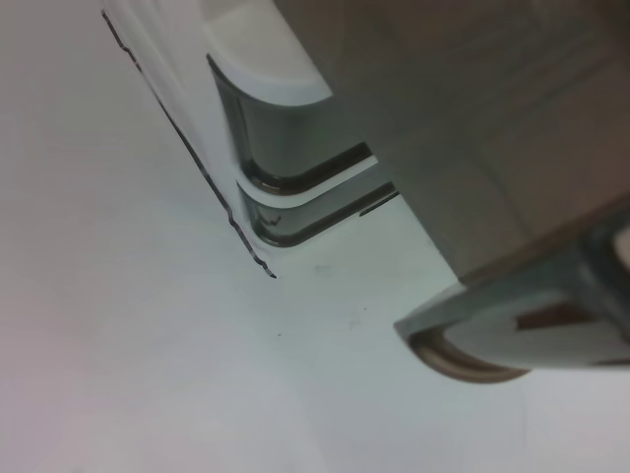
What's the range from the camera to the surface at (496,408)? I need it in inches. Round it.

Estimated at 12in.

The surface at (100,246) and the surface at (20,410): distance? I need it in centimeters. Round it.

Straight line: 10cm.

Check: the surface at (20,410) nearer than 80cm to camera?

Yes.

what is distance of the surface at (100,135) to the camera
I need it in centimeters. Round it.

Its depth is about 34cm.

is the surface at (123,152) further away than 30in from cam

No.

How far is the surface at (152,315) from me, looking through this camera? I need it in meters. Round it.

The depth is 0.33m.

